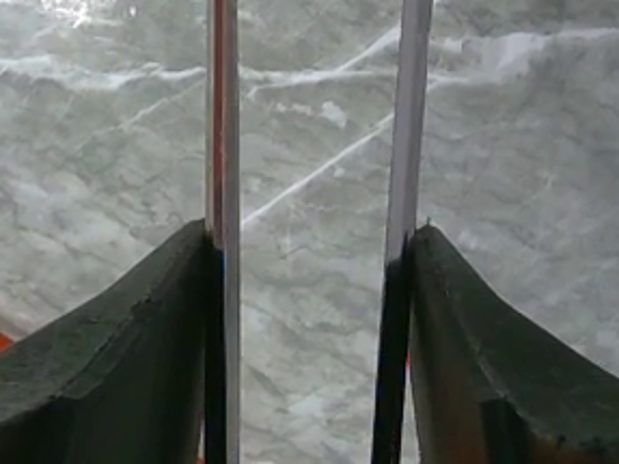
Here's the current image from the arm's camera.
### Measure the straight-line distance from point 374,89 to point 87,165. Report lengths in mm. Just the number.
93

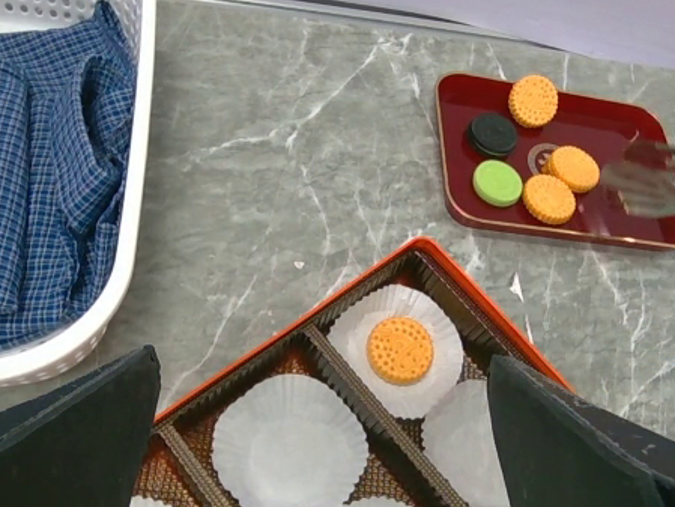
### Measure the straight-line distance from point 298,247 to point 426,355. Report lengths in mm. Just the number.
126

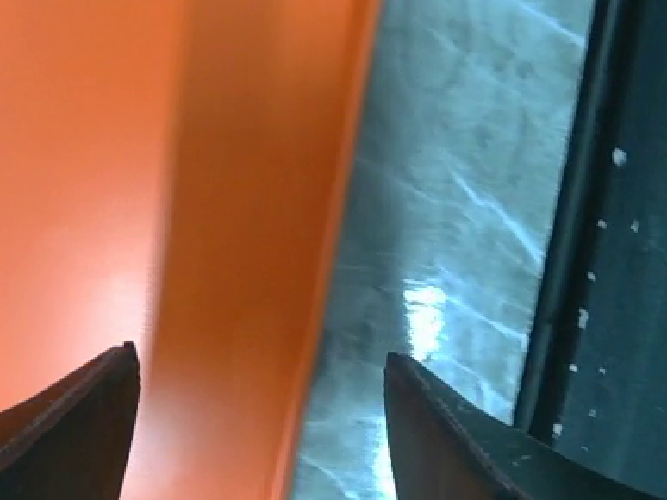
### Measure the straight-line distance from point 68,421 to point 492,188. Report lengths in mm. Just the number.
116

